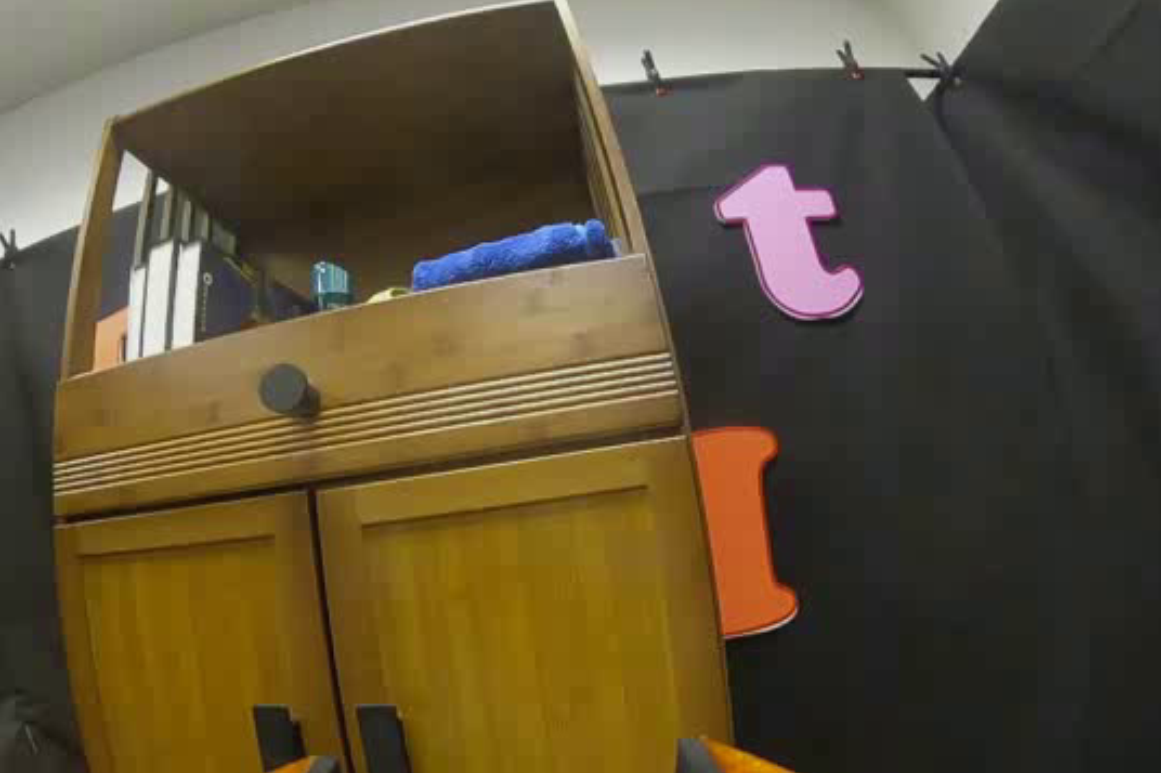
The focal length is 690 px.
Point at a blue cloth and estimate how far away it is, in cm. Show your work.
Location: (514, 252)
Edge pixels: (411, 271), (610, 236)
Size in the image = √((610 − 411)² + (271 − 236)²) = 202 px
Physical size ≈ 18.3 cm
Distance from the camera = focal length × physical size ÷ size in the image = 690 × 18.3 ÷ 202 = 62.5 cm
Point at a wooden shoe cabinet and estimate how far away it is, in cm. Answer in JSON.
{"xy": [399, 572], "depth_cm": 51.6}
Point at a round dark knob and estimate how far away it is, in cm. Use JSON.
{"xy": [289, 392], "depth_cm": 52.3}
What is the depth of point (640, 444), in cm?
49.5
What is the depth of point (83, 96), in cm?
187.1
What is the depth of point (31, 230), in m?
1.277
